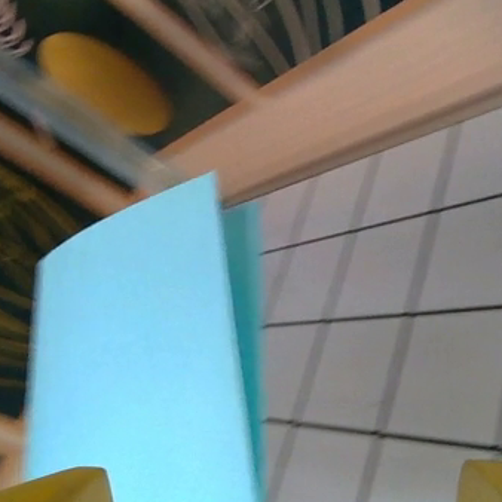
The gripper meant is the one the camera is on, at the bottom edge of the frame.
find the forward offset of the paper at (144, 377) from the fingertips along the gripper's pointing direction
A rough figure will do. 7 cm forward.
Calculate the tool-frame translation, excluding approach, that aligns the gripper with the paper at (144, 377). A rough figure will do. You'd move 4 cm left and 3 cm down.
